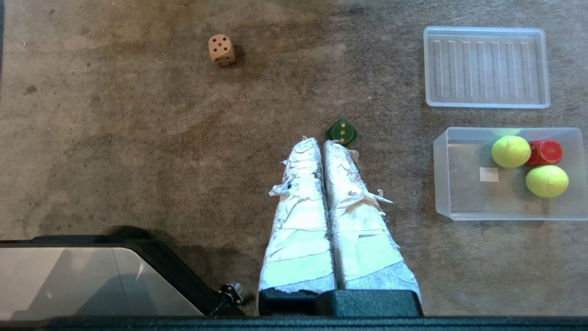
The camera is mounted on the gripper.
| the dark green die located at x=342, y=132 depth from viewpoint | 60.5 centimeters. |
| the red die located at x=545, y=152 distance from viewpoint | 60.5 centimeters. |
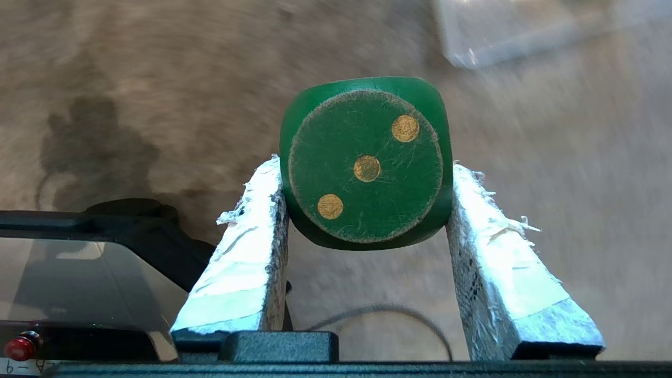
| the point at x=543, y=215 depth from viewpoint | 57.6 centimeters. |
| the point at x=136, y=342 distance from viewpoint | 36.7 centimeters. |
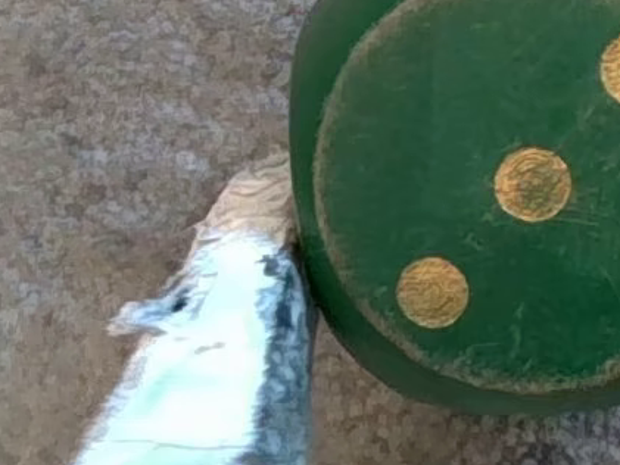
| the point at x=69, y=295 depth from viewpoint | 18.1 centimeters. |
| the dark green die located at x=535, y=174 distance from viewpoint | 10.2 centimeters. |
